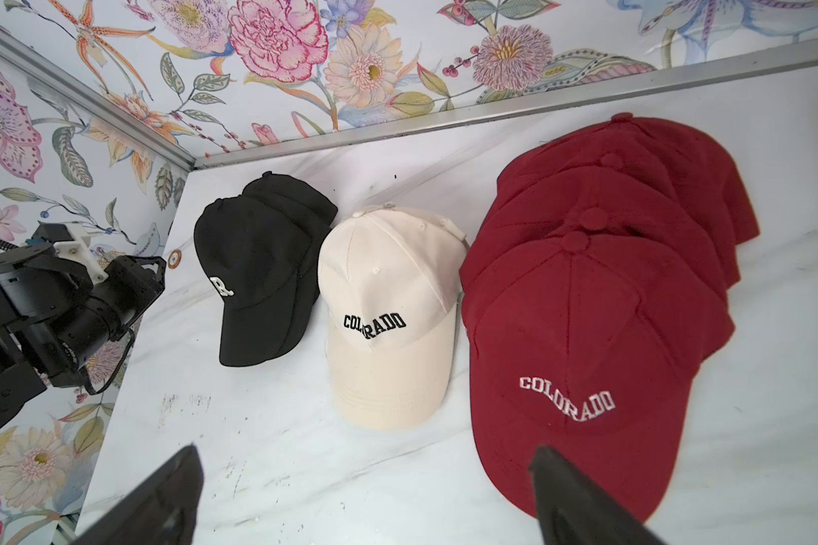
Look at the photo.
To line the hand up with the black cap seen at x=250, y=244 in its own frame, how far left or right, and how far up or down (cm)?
left: 17.0, then down: 9.2
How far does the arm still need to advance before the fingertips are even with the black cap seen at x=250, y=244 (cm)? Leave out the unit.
39.5
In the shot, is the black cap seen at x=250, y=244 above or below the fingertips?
above
